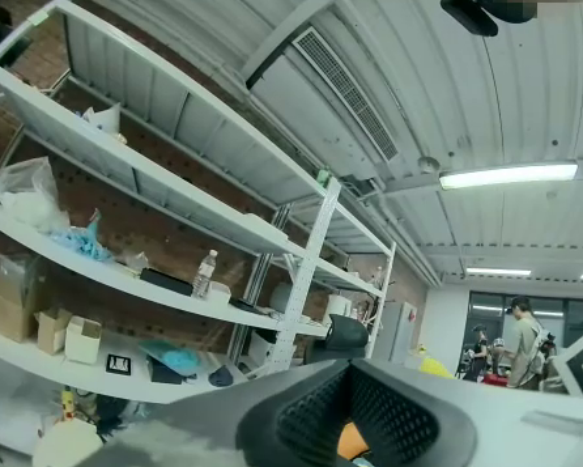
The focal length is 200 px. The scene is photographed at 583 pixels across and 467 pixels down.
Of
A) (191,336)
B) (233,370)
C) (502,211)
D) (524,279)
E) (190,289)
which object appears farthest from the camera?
(524,279)

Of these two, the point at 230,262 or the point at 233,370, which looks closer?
the point at 233,370

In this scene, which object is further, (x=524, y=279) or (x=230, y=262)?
(x=524, y=279)

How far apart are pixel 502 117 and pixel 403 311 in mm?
2184

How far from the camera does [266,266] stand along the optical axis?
60.89 inches

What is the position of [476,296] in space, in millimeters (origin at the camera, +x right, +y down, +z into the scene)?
(4048, 1335, 3000)

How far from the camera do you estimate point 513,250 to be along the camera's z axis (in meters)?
1.778

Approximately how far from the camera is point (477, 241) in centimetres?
218.2

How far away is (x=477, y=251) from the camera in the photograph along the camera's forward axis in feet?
7.238

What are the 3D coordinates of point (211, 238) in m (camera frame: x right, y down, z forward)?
(-0.575, 0.030, 1.421)

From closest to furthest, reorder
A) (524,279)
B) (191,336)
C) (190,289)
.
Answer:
1. (190,289)
2. (191,336)
3. (524,279)

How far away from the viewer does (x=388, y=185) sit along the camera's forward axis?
6.814 feet

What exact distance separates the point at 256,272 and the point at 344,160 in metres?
1.271

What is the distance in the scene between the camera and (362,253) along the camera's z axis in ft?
6.350

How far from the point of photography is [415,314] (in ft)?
6.804

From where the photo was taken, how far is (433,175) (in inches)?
65.62

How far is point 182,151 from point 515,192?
10.042 feet

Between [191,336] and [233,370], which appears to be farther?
[191,336]

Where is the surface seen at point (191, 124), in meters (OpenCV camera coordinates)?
(-0.593, -0.623, 1.077)

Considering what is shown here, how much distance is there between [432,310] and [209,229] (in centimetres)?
469.6

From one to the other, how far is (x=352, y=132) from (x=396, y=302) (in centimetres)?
190.7

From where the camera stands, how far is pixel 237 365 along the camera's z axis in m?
1.284

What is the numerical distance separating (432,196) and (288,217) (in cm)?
175.9
